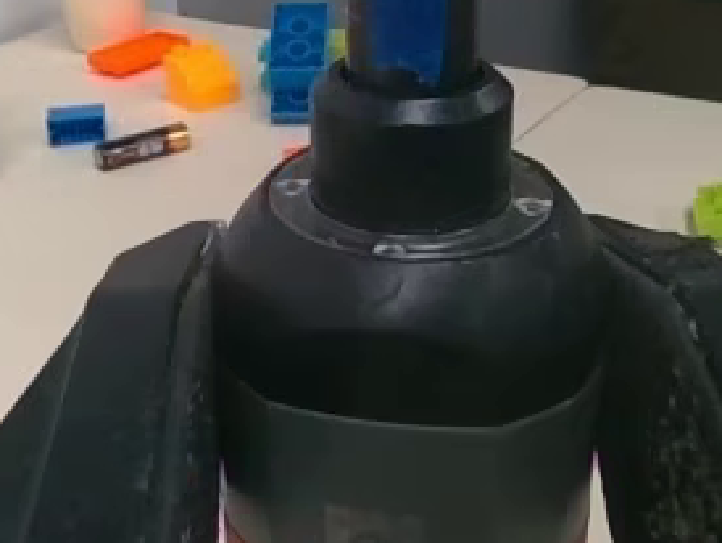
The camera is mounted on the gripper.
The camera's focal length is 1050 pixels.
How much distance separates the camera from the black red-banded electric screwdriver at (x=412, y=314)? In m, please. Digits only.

0.077

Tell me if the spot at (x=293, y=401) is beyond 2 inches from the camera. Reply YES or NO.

YES

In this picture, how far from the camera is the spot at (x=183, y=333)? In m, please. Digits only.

0.077

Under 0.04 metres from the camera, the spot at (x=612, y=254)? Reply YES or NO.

NO

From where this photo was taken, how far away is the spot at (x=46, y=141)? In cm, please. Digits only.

55.8

